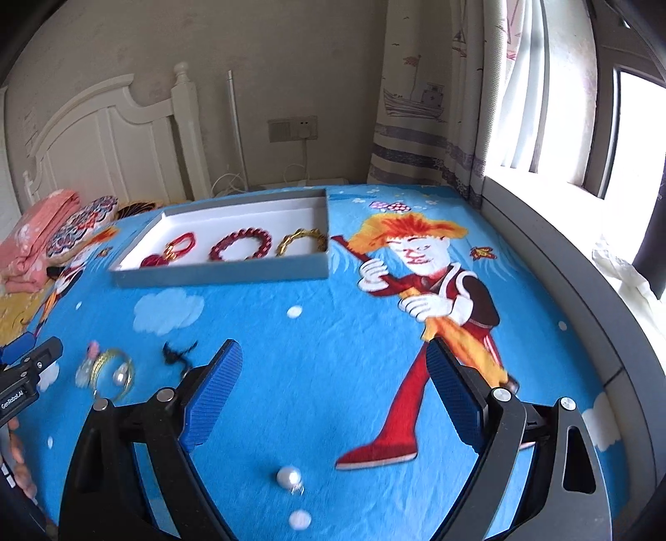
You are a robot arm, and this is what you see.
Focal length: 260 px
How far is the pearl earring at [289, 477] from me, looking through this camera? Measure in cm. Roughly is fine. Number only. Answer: 11
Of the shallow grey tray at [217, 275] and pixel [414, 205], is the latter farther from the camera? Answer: yes
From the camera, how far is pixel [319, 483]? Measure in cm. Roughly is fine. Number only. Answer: 12
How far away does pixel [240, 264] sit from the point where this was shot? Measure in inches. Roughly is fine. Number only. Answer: 9
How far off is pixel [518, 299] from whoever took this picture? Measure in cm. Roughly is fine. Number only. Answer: 22
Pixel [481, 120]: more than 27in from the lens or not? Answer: no
